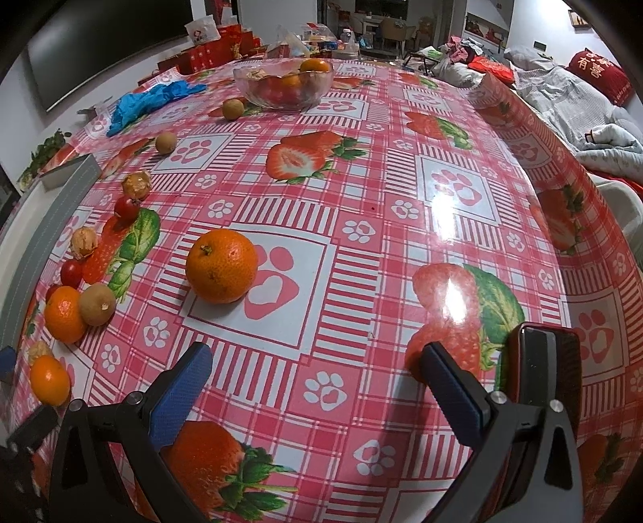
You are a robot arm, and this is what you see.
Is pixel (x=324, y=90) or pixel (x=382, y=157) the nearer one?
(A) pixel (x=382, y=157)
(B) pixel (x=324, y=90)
(A) pixel (x=382, y=157)
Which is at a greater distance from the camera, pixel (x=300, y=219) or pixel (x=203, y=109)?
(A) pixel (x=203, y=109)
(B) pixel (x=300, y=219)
(A) pixel (x=203, y=109)
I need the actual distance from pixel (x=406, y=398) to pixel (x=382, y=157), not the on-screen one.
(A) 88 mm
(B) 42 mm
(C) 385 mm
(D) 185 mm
(D) 185 mm
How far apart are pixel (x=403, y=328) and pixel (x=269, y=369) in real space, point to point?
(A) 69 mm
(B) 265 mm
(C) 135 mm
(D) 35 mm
(A) 69 mm
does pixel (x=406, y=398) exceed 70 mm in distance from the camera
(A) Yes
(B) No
(A) Yes
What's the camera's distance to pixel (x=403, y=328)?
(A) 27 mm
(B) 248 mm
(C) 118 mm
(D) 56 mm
(C) 118 mm
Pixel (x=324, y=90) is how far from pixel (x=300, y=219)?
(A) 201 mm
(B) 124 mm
(A) 201 mm
